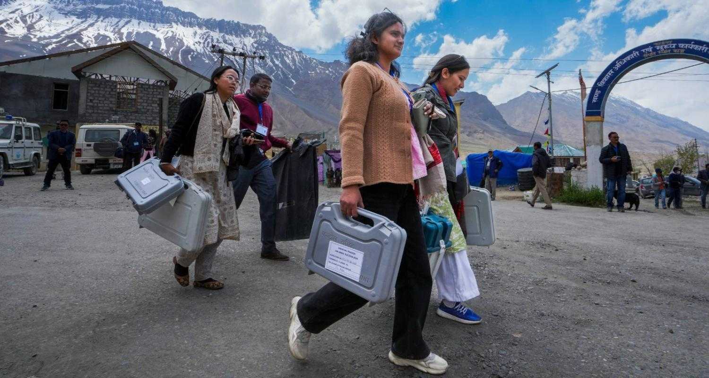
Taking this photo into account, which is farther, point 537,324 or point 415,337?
point 537,324

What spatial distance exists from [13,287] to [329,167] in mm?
12861

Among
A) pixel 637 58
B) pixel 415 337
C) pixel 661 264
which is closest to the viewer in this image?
pixel 415 337

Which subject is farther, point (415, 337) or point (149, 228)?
point (149, 228)

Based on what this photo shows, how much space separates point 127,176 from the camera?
276 centimetres

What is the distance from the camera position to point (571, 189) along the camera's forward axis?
12.2 m

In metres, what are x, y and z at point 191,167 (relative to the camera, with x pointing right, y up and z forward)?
(-1.20, 0.15, 3.04)

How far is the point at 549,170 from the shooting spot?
13.2 m

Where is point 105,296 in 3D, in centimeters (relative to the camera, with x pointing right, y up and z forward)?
(-178, -77, 296)

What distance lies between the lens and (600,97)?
12742mm

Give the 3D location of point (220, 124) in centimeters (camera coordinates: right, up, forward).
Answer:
(-102, 49, 316)

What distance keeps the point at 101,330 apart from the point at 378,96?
2.07 meters

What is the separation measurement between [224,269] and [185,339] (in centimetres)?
145

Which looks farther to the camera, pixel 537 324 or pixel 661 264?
pixel 661 264

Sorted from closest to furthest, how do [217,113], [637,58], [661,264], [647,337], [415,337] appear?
[415,337]
[647,337]
[217,113]
[661,264]
[637,58]

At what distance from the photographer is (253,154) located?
380 centimetres

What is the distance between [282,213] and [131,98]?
30.5 m

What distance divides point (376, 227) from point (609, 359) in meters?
1.60

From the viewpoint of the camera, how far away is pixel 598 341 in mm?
2490

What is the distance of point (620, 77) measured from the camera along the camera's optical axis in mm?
12625

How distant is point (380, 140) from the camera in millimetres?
1974

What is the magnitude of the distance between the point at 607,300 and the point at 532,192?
10.6 metres

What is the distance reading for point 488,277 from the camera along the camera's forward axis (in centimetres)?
378
